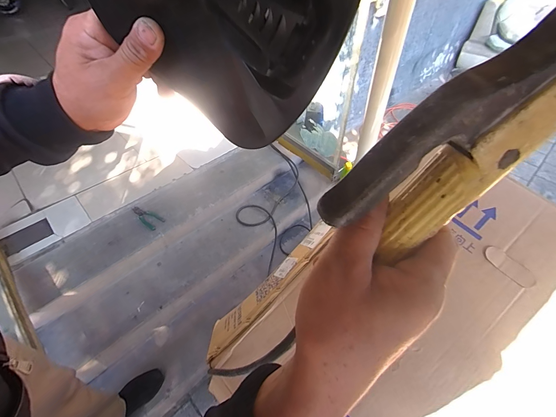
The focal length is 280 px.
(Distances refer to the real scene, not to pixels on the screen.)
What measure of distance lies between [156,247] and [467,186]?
1.369 meters

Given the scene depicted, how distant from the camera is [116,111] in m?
0.272

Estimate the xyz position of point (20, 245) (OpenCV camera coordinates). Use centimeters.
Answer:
(-112.9, 16.3, 121.7)

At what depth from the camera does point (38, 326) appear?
1082mm

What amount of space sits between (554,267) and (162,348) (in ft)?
4.379

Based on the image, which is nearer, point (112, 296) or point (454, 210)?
point (454, 210)

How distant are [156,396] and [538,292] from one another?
1.261 metres

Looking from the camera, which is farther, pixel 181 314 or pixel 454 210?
pixel 181 314

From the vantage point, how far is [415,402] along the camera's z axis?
467 millimetres

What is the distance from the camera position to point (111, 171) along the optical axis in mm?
1556

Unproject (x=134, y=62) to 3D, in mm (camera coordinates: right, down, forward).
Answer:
(-130, -132, 251)

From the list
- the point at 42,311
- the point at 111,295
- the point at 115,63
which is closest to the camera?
the point at 115,63

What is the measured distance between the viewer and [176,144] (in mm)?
1880

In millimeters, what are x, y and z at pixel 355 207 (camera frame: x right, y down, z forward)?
(44, -1, 158)

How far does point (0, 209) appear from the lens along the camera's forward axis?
4.409ft

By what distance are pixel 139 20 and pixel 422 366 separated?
61.3 cm

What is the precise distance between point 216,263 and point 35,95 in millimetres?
1137

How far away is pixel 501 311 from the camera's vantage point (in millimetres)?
470

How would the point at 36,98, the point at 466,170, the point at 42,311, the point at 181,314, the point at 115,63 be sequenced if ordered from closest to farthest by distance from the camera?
1. the point at 466,170
2. the point at 115,63
3. the point at 36,98
4. the point at 42,311
5. the point at 181,314

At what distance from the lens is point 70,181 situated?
1490 mm

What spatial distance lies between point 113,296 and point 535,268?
1.403 metres

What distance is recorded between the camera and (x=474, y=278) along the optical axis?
0.504 meters

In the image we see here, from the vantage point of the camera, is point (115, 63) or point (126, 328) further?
point (126, 328)
